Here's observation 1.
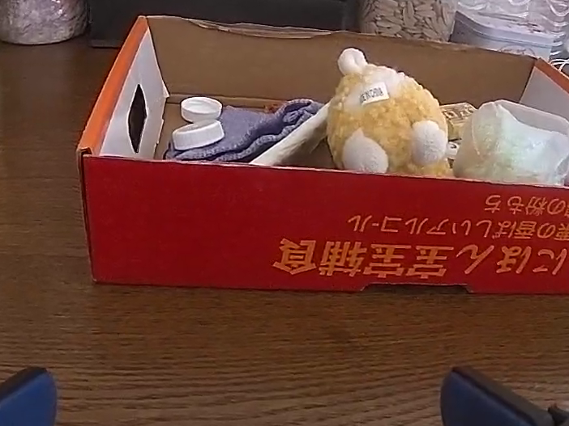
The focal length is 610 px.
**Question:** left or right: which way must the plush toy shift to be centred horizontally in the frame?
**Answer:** left

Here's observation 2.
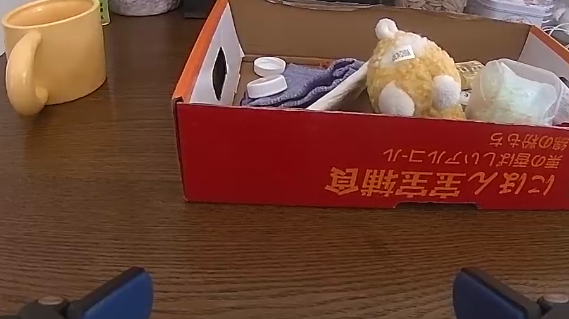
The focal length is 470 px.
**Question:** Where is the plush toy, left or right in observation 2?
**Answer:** right

